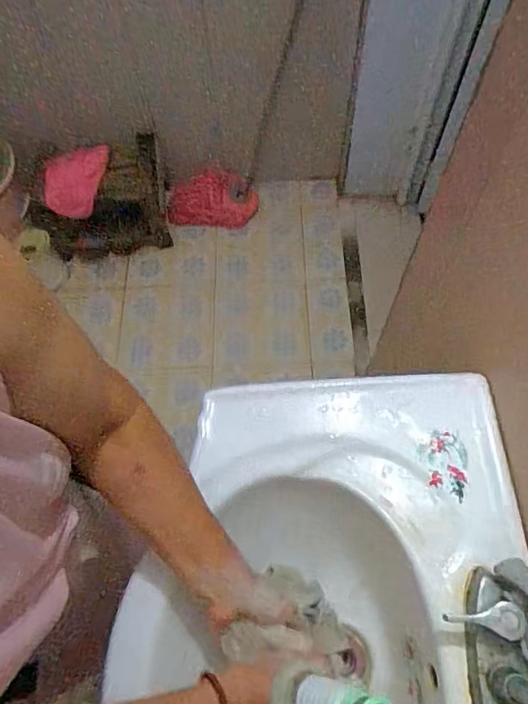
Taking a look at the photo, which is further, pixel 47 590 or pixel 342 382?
pixel 342 382

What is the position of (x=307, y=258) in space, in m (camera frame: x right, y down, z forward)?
(0.140, -0.299, 1.549)

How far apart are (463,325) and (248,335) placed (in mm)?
675

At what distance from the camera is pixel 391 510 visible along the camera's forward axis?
51.4 centimetres

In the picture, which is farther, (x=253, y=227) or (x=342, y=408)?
(x=253, y=227)

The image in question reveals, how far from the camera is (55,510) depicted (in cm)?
36.5

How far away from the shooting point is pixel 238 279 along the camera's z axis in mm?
1584

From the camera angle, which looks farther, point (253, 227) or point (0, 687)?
point (253, 227)

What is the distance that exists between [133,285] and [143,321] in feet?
0.403

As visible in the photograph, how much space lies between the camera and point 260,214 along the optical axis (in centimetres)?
154.5

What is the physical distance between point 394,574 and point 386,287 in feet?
3.402

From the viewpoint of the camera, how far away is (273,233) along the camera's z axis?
1.554 metres

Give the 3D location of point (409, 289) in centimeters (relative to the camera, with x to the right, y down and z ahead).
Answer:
(44.6, -19.3, 148.8)

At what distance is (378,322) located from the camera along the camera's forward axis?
4.949 feet

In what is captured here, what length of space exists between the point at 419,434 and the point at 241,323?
110.1cm

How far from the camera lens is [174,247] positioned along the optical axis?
1.597 m

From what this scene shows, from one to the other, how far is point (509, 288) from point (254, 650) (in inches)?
48.02

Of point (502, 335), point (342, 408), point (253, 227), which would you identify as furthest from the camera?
point (253, 227)

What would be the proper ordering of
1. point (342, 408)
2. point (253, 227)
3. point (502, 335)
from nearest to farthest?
point (342, 408) → point (502, 335) → point (253, 227)

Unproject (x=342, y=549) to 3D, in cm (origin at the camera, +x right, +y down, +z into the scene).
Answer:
(10.0, 25.0, 61.5)

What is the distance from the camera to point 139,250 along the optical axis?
1.585m

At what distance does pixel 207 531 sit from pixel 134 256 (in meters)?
1.287

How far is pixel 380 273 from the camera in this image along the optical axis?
1489mm
